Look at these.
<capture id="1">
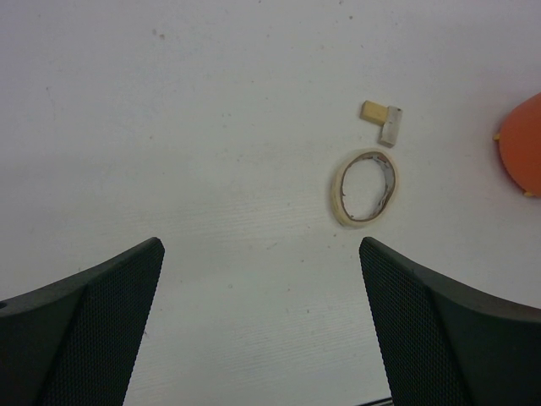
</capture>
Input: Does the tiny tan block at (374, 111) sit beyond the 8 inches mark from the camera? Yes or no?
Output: Yes.
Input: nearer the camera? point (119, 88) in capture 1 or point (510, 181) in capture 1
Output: It's point (119, 88) in capture 1.
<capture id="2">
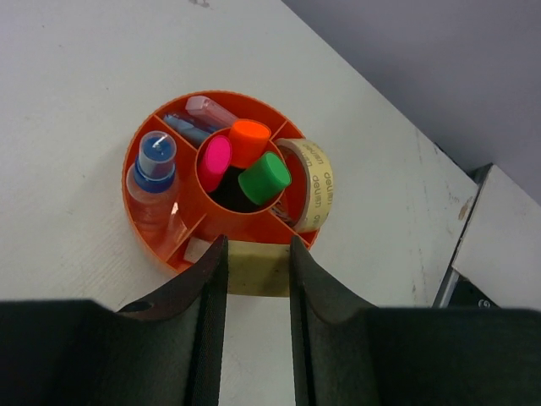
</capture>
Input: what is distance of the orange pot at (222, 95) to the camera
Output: The orange pot at (222, 95) sits about 10 inches away.
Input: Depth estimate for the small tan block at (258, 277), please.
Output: It's roughly 6 inches from the lens.
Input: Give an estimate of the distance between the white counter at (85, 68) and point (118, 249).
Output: 7 inches or so.
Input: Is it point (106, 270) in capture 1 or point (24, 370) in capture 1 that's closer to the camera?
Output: Closer: point (24, 370) in capture 1
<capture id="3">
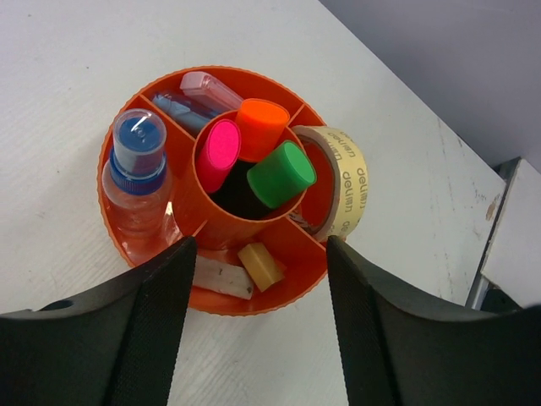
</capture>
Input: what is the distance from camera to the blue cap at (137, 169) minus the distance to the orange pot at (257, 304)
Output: Something like -3 inches.
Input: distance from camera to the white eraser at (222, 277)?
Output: Roughly 9 inches from the viewpoint.
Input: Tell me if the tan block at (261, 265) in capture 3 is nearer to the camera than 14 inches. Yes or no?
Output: Yes.
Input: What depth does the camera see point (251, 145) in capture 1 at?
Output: Around 16 inches.
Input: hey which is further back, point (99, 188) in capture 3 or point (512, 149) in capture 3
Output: Looks like point (512, 149) in capture 3.
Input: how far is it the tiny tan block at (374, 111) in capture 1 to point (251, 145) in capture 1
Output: ~7 inches
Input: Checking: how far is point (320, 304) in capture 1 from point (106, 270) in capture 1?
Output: Roughly 12 inches in a straight line.
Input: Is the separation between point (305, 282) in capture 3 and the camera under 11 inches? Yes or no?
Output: Yes.
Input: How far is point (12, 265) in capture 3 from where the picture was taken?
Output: I'd estimate 8 inches.
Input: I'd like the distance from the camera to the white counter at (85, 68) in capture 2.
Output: I'd estimate 12 inches.
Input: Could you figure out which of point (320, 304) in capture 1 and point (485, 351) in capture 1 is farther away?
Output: Point (320, 304) in capture 1 is farther.
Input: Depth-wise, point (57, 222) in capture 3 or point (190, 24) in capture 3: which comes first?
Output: Point (57, 222) in capture 3 is closer to the camera.
